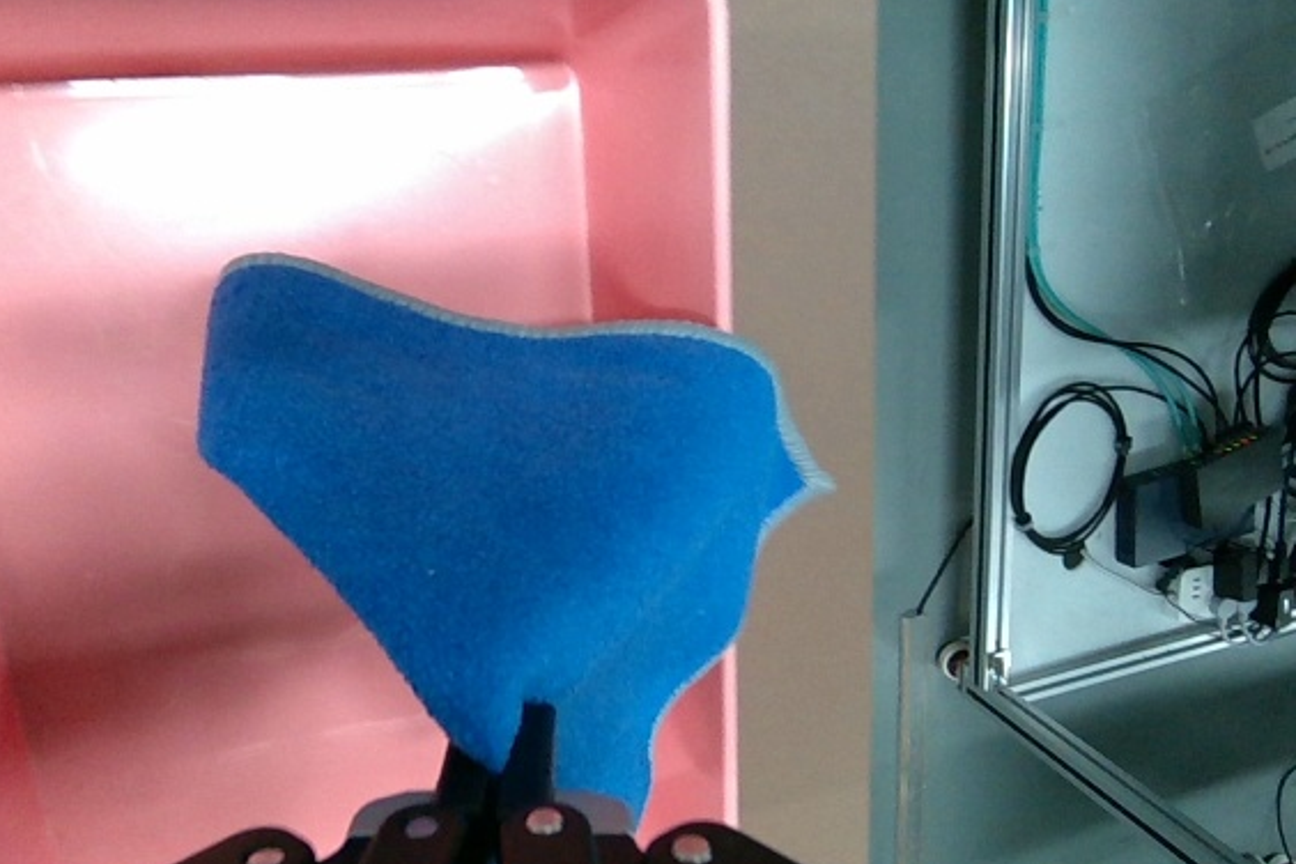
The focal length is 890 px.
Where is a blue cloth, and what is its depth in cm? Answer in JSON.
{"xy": [543, 506], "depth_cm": 17.3}
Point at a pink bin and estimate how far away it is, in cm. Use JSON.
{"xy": [93, 674], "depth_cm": 31.8}
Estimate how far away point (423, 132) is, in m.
0.30
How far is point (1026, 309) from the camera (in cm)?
115.7
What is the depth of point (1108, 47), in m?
1.09
